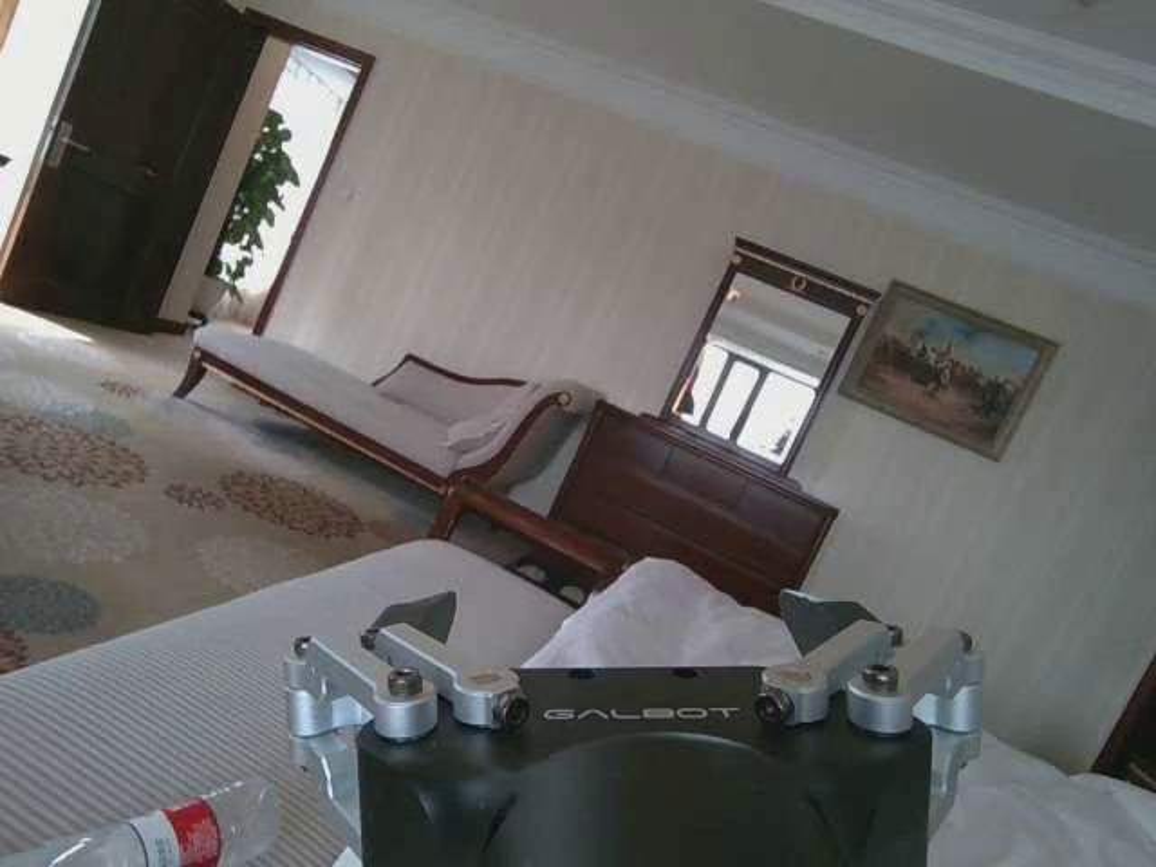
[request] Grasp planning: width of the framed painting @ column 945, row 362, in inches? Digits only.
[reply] 32.2
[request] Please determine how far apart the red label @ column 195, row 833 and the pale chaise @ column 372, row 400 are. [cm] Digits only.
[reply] 316.8
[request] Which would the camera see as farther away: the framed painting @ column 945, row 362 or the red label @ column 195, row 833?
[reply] framed painting
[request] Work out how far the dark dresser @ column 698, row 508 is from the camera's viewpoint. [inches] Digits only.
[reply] 126.0
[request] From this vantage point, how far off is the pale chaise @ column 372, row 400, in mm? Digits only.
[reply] 3588
